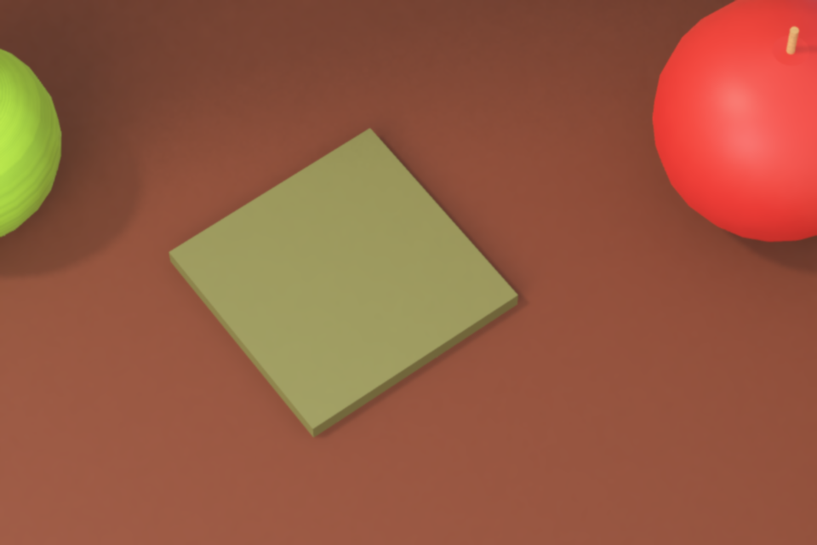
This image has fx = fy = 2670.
To fit around the tile at (342, 281), the fingers should spread 8 centimeters.
